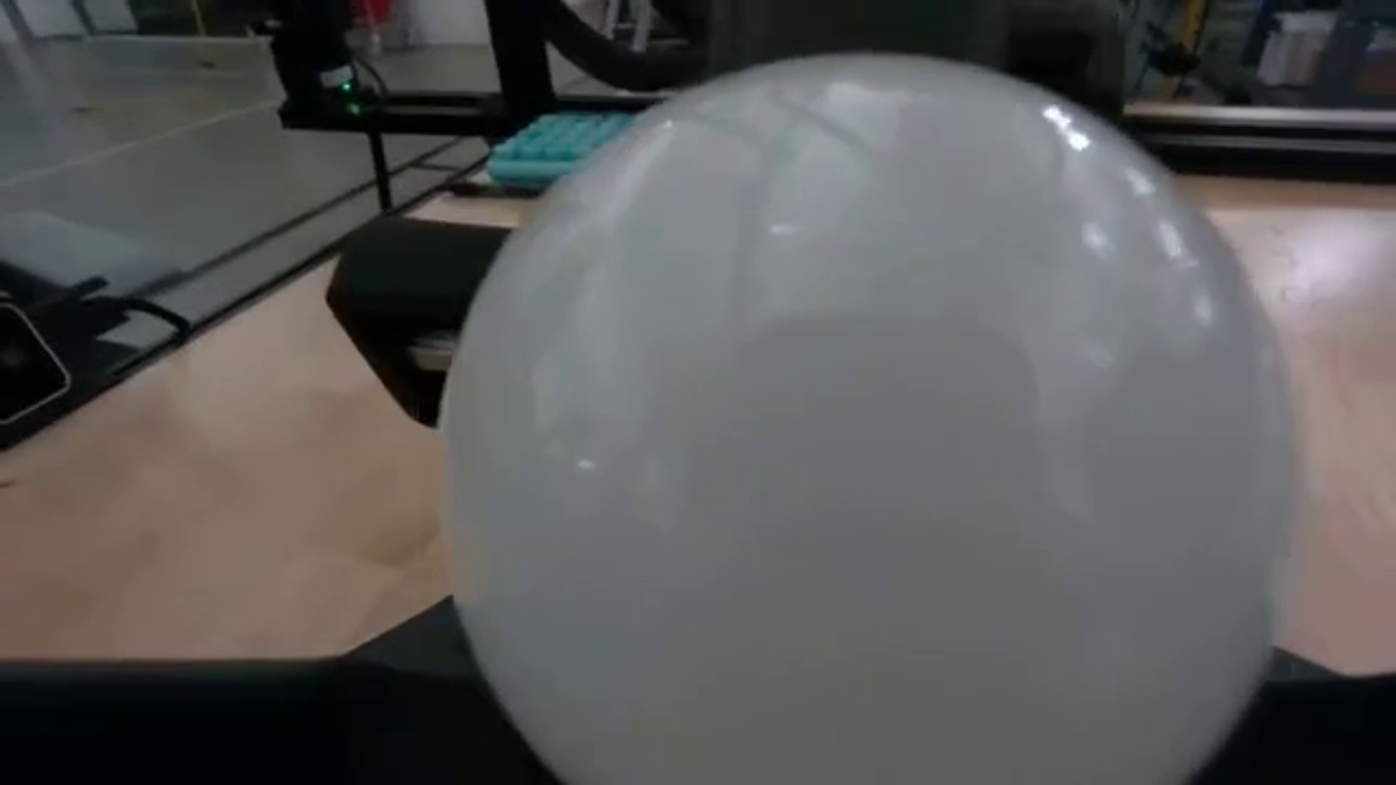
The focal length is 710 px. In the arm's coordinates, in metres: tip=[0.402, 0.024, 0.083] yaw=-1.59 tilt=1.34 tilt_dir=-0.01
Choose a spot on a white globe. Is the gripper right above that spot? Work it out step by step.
White globe: at (869, 437)
Spot straight below the gripper: below the image
Offset right in the image ≈ 0.004 m
Offset up in the image ≈ -0.039 m (as if seen from straight overhead; perspective puts the point's pixel above the landing spot)
Image right, in the arm's axes = (cos(yaw), sin(yaw)) = (cos(-1.59), sin(-1.59)) = (-0.019, -1.000)
Image up, in the arm's axes = (-sin(yaw), cos(yaw)) = (1.000, -0.019)
Move = offset right × image right + offset up × image up = 0.004 × (-0.019, -1.000) + (-0.039) × (1.000, -0.019) = (-0.039, -0.003) m
New position = tip + move = (0.402, 0.024) + (-0.039, -0.003) = (0.363, 0.021) m
Length of the move = √((-0.039)² + (-0.003)²) = 0.039 m
Lined up (within 0.02 m)? 0.039 ≥ 0.02, so no
